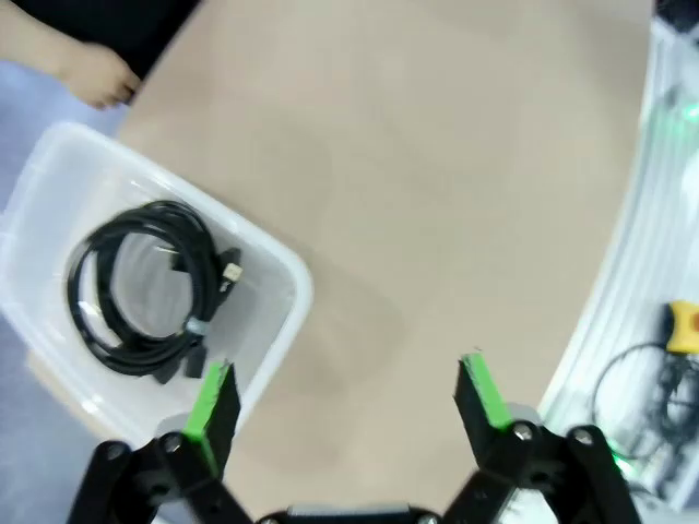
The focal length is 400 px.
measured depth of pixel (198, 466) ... 8.5 cm
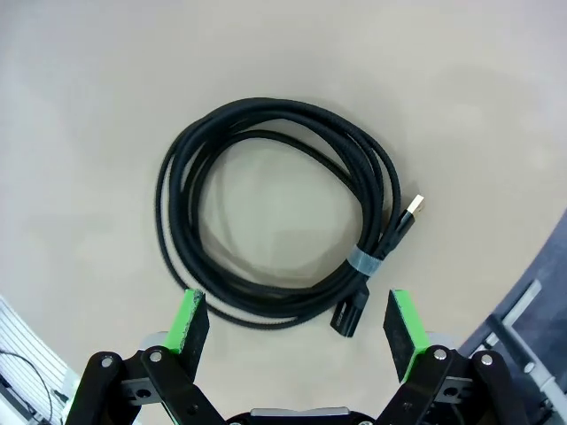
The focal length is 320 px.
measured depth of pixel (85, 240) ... 21.2 cm
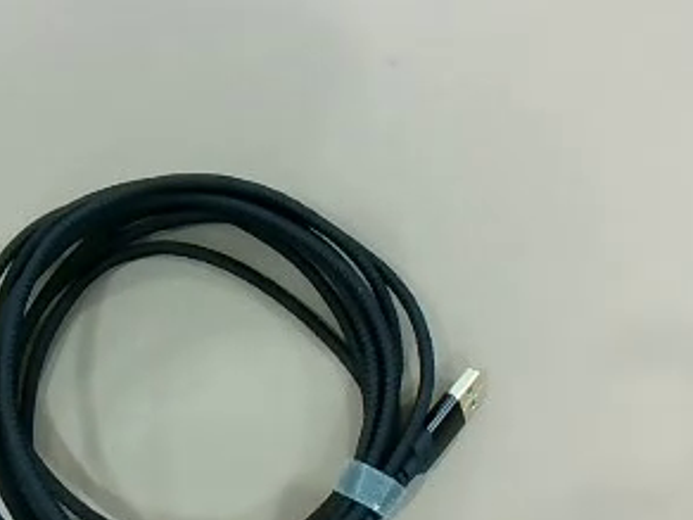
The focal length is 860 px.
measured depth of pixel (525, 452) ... 26.2 cm
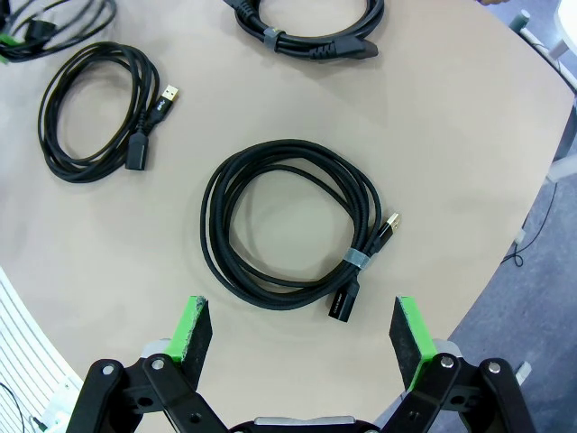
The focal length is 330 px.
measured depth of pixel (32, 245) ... 27.7 cm
